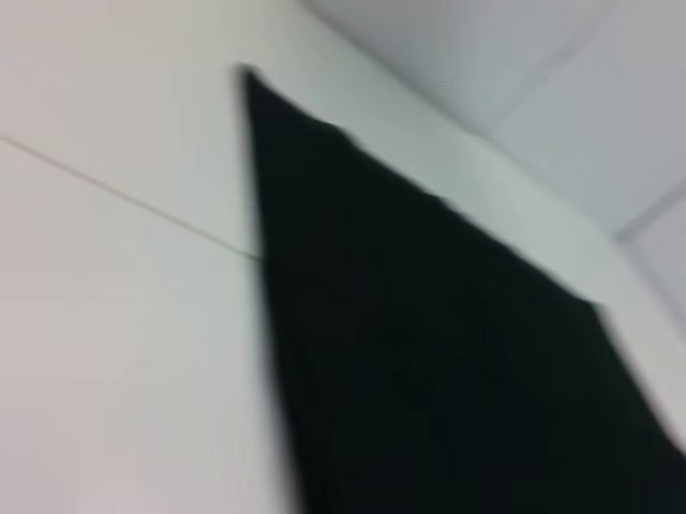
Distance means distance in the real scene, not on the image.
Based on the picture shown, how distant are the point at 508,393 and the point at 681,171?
0.814m

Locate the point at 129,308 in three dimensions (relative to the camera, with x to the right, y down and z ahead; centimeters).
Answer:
(-9.4, 2.2, 29.8)

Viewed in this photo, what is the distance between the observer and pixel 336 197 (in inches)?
20.73

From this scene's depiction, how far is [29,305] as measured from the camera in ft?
0.865

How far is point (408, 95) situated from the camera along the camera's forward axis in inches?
36.46

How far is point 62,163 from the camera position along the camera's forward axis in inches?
13.19

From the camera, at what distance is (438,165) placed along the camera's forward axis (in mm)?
806

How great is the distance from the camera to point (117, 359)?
0.275m

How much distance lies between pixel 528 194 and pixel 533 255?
0.236m

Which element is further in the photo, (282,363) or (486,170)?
(486,170)

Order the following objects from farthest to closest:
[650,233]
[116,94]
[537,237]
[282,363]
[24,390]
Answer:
[650,233], [537,237], [116,94], [282,363], [24,390]

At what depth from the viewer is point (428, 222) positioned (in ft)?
2.078

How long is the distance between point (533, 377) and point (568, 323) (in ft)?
0.578

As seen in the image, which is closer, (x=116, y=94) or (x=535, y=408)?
(x=116, y=94)

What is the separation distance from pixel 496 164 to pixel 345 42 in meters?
0.305

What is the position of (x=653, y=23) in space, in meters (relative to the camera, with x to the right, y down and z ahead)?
(0.443, -0.334, 0.920)

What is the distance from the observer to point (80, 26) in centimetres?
43.8

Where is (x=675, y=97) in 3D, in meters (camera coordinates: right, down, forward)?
(0.522, -0.252, 1.014)

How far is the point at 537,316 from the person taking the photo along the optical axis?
64.8cm

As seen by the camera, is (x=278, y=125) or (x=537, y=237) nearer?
(x=278, y=125)

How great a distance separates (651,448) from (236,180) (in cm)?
44.5

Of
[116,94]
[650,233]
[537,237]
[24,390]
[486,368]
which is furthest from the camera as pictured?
[650,233]

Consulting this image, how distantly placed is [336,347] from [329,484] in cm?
9.4
